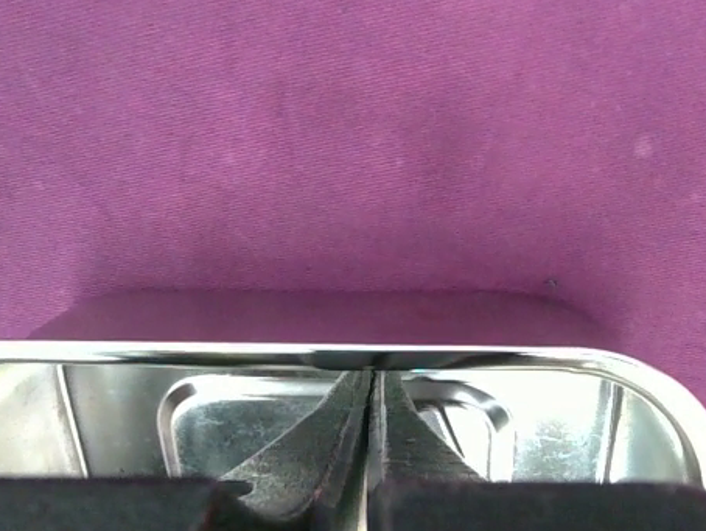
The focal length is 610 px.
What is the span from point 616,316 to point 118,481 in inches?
5.02

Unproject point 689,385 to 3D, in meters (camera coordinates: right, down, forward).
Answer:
(0.082, 0.029, 0.140)

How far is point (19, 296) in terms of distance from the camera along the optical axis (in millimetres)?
157

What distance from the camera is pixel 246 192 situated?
0.458 ft

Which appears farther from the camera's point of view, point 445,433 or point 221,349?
point 445,433

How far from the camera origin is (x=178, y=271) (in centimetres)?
14.8

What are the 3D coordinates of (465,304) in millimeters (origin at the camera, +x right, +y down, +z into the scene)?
(26, 9, 135)

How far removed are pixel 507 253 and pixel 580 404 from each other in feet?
0.139

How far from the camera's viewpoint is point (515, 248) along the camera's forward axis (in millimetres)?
135

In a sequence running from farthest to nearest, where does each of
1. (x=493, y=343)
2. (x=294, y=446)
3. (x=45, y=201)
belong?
(x=45, y=201) > (x=493, y=343) > (x=294, y=446)

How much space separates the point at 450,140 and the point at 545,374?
6.0cm

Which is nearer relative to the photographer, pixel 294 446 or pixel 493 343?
pixel 294 446

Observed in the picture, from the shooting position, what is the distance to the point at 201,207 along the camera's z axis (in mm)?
142

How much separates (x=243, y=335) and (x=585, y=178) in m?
0.079

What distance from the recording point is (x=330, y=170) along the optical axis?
0.136 m

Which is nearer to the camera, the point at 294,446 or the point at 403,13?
the point at 294,446

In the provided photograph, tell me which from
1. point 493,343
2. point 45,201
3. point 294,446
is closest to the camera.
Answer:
point 294,446

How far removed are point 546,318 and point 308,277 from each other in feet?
0.182

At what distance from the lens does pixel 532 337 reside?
12.2 centimetres

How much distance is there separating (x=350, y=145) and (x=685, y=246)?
7.8 cm

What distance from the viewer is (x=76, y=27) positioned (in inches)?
5.25

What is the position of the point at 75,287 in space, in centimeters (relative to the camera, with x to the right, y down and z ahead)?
(-6.8, 0.6, 15.4)

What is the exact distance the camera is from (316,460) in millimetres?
85
